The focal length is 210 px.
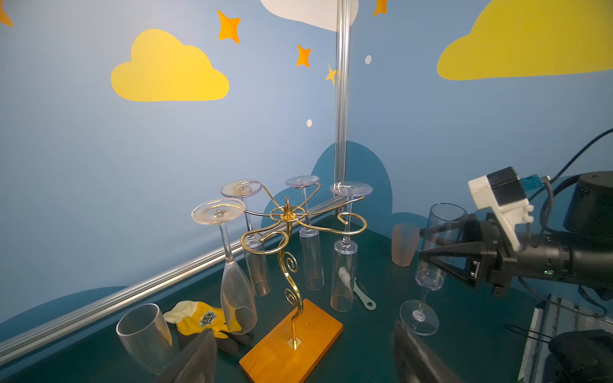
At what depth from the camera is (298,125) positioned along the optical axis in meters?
0.779

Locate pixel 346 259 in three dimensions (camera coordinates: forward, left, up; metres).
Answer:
(0.398, -0.083, -0.080)

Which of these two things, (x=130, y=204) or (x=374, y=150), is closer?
(x=130, y=204)

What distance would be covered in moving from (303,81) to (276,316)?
2.294 feet

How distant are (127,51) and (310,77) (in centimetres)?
51.3

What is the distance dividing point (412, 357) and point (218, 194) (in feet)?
2.158

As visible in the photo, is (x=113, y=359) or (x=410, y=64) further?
(x=410, y=64)

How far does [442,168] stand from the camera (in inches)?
26.95

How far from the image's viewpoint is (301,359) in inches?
17.55

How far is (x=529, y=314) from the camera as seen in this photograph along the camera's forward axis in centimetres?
54.4

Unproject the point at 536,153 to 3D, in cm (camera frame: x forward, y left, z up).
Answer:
(52.5, -57.1, 13.9)

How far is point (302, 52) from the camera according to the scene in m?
0.702

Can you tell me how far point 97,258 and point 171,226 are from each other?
16.2 cm

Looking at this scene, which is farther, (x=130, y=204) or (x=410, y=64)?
(x=410, y=64)

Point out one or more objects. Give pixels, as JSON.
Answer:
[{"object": "upright wine glass", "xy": [445, 216]}]

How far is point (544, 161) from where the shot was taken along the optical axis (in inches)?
20.43

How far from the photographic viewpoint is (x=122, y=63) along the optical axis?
0.438 metres

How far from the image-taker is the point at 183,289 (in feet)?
2.135
